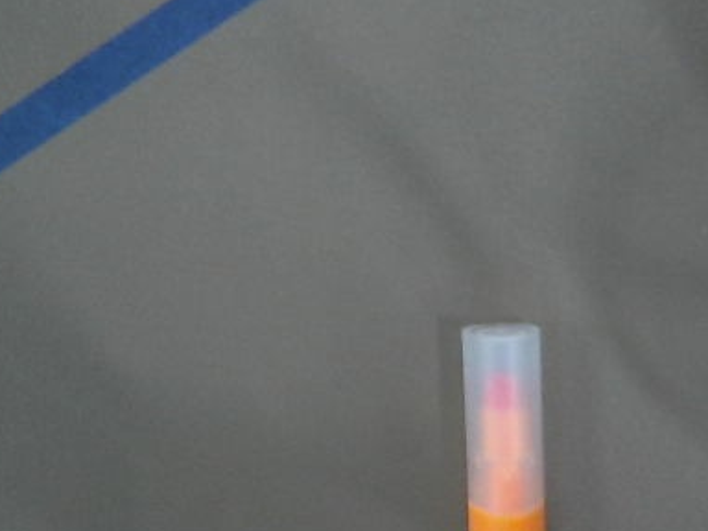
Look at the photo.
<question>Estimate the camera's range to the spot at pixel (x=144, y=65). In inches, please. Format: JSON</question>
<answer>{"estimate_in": 6.9}</answer>
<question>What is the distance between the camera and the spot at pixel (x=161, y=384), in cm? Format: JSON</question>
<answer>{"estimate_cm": 18.6}</answer>
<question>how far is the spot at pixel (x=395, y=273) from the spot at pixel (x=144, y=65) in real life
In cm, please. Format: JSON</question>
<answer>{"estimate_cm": 6.7}</answer>
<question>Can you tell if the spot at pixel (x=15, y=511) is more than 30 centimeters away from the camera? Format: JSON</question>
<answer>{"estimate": false}</answer>
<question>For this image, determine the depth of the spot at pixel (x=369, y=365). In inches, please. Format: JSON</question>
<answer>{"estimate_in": 7.1}</answer>
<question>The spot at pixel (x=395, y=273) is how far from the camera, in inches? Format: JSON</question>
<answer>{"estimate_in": 7.0}</answer>
